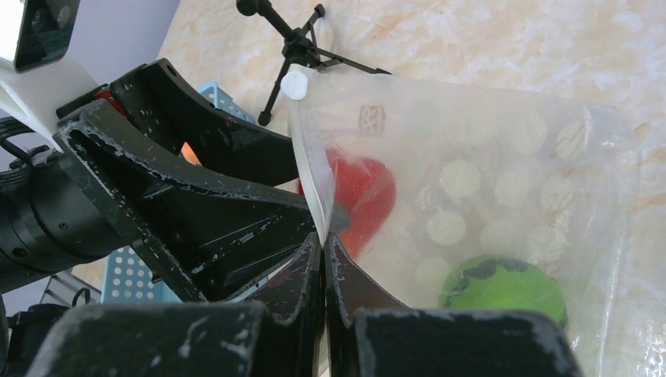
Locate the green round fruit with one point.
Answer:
(503, 290)

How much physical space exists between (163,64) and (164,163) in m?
0.09

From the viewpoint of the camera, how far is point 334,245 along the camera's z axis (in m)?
0.12

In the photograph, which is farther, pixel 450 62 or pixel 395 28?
pixel 395 28

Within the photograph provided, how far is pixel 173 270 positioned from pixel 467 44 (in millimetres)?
366

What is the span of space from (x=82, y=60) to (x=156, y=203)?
747 mm

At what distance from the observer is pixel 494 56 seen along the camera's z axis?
348mm

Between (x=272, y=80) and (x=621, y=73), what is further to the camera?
(x=272, y=80)

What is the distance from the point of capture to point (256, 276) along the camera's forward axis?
0.537 ft

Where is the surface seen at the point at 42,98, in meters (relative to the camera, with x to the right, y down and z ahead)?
(-0.122, -0.039, 0.140)

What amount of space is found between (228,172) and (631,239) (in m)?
0.30

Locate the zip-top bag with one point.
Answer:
(487,157)

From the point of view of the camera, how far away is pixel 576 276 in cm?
26.0

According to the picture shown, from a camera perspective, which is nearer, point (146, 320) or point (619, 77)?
point (146, 320)

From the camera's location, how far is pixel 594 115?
0.28 meters

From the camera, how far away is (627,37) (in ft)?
0.96

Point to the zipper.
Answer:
[310,169]

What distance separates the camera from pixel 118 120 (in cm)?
12.6

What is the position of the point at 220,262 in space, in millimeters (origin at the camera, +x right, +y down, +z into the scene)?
(-53, 33, 158)

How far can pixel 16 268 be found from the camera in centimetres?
16.3
